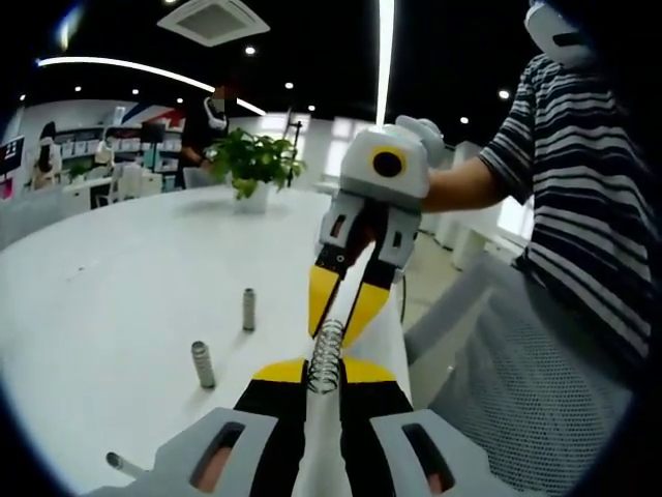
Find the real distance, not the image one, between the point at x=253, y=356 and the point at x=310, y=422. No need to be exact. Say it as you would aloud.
Ten centimetres

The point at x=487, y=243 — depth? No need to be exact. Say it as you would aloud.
Two hundred seventy-one centimetres

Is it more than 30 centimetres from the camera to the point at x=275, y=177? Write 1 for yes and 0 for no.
1

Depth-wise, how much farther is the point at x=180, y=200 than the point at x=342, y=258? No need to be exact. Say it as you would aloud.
Sixty-seven centimetres

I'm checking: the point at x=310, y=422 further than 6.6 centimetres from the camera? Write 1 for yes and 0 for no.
1

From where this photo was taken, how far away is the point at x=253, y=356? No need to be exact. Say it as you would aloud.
Twenty-one centimetres

